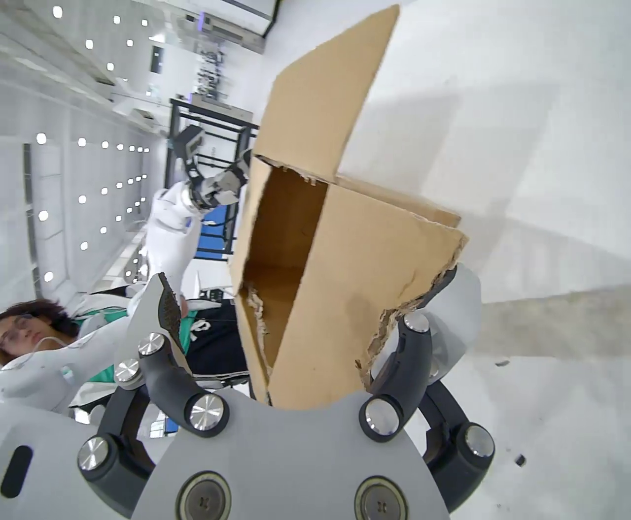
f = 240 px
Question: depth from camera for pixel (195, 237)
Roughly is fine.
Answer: ~566 mm

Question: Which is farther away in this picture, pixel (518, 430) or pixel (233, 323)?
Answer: pixel (233, 323)

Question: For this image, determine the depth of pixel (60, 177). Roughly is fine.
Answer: ~3602 mm

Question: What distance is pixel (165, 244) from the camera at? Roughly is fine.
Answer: ~538 mm

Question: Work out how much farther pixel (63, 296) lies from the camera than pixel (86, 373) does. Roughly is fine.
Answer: ~3511 mm

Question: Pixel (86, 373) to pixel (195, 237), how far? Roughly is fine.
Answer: ~372 mm

